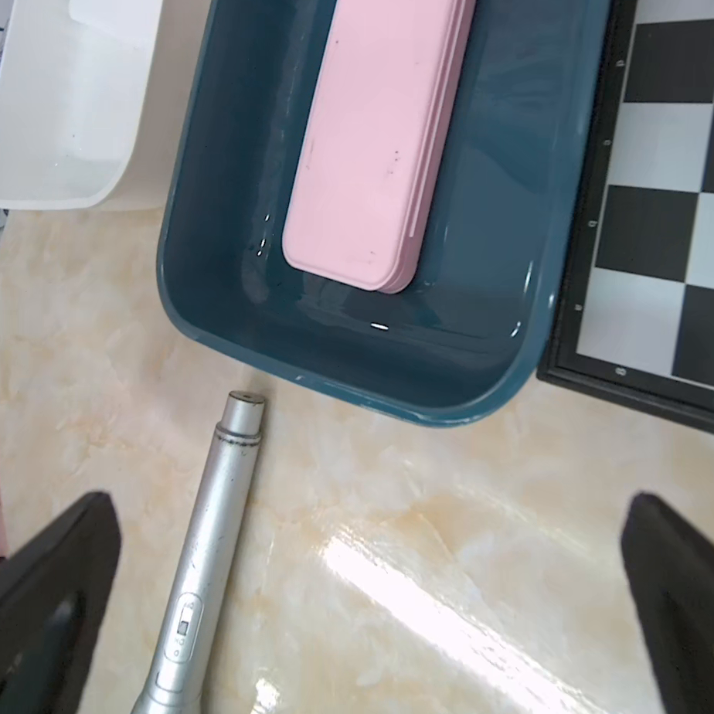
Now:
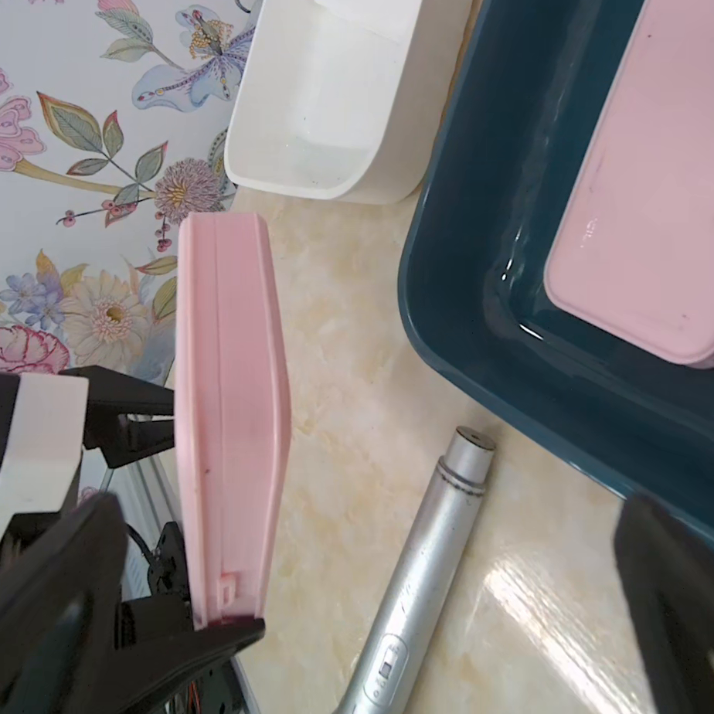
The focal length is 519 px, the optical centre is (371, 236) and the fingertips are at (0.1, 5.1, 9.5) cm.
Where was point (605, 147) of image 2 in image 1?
[314, 132]
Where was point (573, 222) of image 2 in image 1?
[297, 195]
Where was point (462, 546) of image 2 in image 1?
[244, 495]
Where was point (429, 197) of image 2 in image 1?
[177, 188]
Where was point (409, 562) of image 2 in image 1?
[197, 523]
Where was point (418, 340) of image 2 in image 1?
[175, 315]
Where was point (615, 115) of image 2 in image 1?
[319, 106]
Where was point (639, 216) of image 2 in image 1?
[338, 182]
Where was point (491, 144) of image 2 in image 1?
[229, 139]
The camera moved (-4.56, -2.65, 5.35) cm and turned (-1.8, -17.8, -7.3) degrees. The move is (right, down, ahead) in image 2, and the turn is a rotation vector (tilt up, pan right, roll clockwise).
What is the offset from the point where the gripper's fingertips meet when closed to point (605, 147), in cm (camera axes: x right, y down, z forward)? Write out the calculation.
In image 1: (314, 132)
Lens distortion: small
Corrected for the turn = (314, 132) rotated by (1.8, 17.8, 7.3) degrees = (492, 117)
Parallax in x = 492 − 605 = -113 px
Pixels from centre = 492 − 371 = 121 px
Depth = (focal length × move right − pixels from centre × move ahead) / parallax = (519 × (-4.56) − 121 × 5.35) / (-113) = (-2366.64 − 647.35) / (-113) = -3013.99 / (-113) = 26.7 cm
Right of the camera ≈ 12.1 cm
Down from the camera ≈ -4.2 cm
Offset = (right, down, depth) − fingertips = (12.1, -4.2, 26.7) − (0.1, 5.1, 9.5) = (12.0, -9.3, 17.2) cm
If I closed now, would that point be between the fingertips? no
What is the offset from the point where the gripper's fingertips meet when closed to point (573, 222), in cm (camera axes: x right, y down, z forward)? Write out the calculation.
In image 1: (297, 195)
Lens distortion: small
Corrected for the turn = (297, 195) rotated by (1.8, 17.8, 7.3) degrees = (466, 179)
Parallax in x = 466 − 573 = -107 px
Pixels from centre = 466 − 371 = 95 px
Depth = (focal length × move right − pixels from centre × move ahead) / parallax = (519 × (-4.56) − 95 × 5.35) / (-107) = (-2366.64 − 508.25) / (-107) = -2874.89 / (-107) = 26.9 cm
Right of the camera = (x − centre x) × depth / focal length = (573 − 371) × 26.9 / 519 = 10.5 cm
Down from the camera = (y − centre y) × depth / focal length = (222 − 236) × 26.9 / 519 = -0.7 cm
Offset = (right, down, depth) − fingertips = (10.5, -0.7, 26.9) − (0.1, 5.1, 9.5) = (10.4, -5.8, 17.4) cm
If I closed now, would that point be between the fingertips? no
